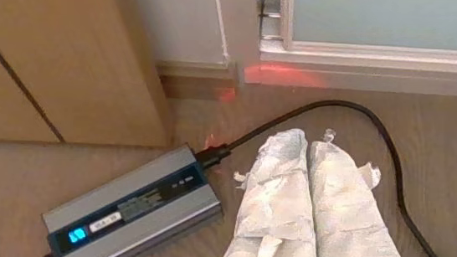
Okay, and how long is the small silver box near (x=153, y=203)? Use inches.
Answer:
9.0 inches
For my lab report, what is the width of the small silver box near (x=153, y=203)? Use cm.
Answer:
11.3 centimeters
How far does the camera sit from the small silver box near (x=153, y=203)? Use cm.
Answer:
75.2 centimeters
